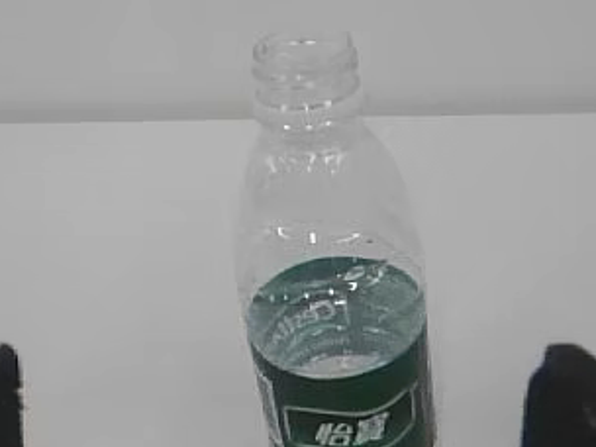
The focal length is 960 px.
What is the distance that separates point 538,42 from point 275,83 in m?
0.34

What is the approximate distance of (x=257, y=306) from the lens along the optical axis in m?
0.29

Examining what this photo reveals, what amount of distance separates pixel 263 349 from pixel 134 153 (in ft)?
1.01

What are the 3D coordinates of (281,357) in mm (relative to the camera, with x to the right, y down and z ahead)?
(-5, 40, 290)

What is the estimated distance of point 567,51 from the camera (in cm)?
56.1

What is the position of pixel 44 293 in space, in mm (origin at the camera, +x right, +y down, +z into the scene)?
(-124, 34, 469)

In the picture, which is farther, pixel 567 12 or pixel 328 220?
pixel 567 12

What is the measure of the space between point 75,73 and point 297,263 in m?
0.38

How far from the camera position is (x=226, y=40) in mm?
584

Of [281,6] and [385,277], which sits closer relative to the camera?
[385,277]

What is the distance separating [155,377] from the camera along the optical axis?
0.41 meters

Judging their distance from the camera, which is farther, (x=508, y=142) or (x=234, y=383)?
(x=508, y=142)

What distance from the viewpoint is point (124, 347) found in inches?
16.87

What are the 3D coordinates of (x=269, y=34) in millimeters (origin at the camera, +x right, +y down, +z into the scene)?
(-17, -115, 578)

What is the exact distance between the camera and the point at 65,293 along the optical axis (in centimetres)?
46.8

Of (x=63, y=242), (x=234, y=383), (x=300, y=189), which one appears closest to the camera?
(x=300, y=189)

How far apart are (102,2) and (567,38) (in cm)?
27.6

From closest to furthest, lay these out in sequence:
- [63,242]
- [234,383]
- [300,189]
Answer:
[300,189], [234,383], [63,242]

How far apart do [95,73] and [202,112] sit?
73 mm

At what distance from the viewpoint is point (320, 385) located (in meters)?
0.29

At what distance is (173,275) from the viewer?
0.47 meters

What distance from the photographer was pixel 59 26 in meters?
0.59

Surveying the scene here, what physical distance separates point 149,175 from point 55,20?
12.2 centimetres
